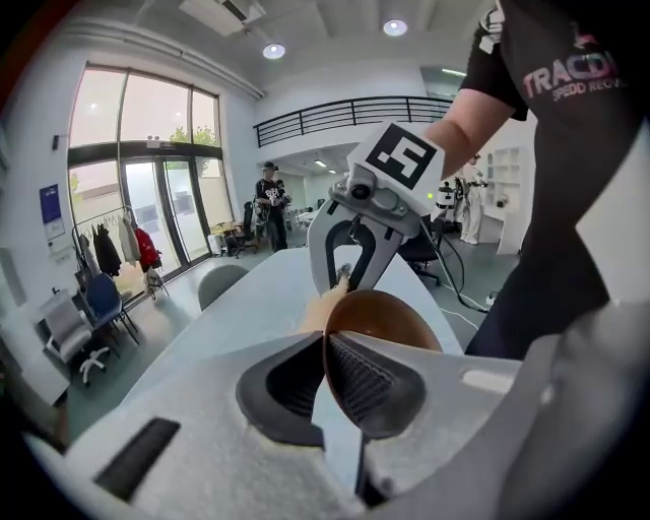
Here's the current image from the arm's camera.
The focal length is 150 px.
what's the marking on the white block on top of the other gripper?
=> It's a black and white square fiducial-style marker.
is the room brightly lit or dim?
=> brightly lit
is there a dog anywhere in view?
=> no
What depth does the camera see the point at [275, 199] at (metres)? Answer in a sentence.
=> I'd say 2.42 m.
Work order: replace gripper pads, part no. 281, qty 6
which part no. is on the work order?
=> 281
